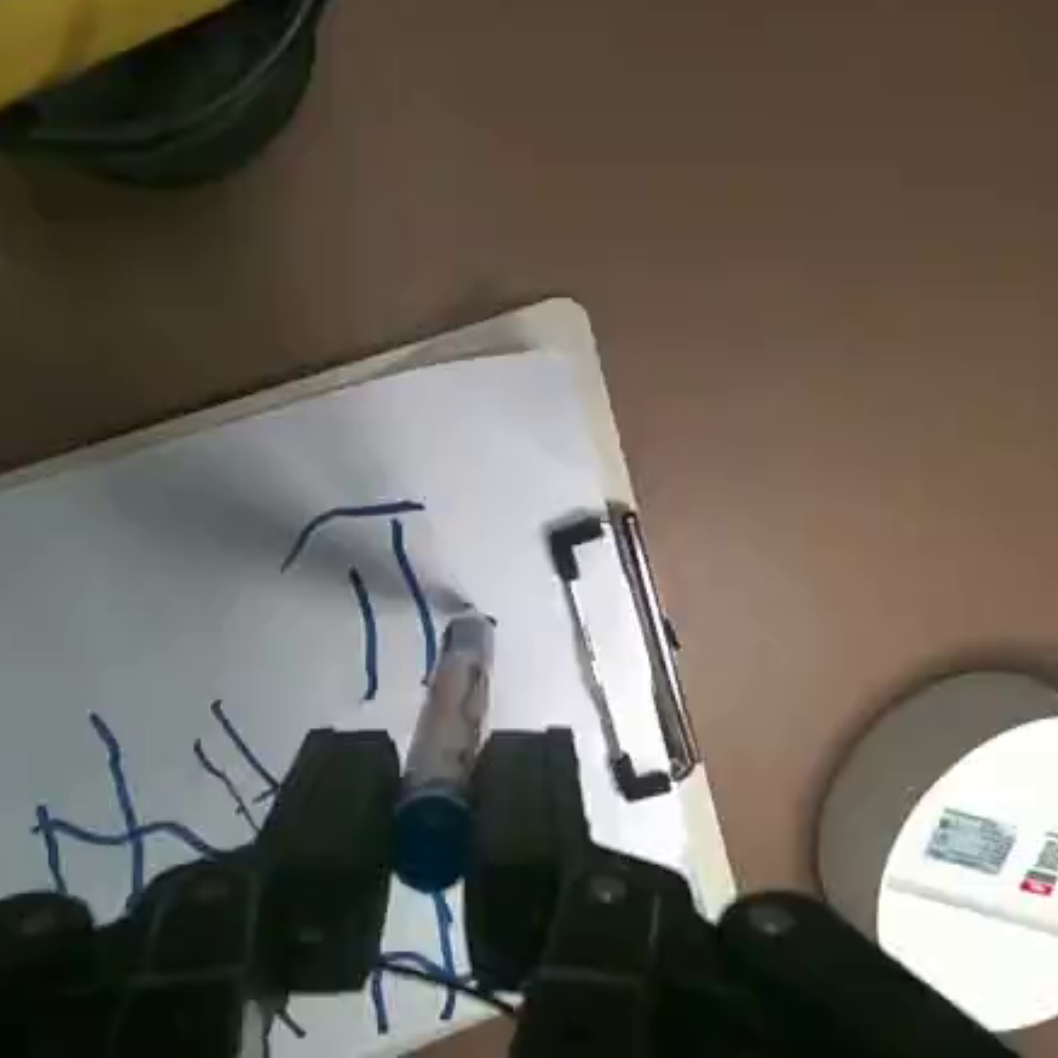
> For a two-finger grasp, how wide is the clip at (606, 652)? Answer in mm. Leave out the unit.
30
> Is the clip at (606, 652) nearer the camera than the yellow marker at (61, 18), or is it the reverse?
yellow marker
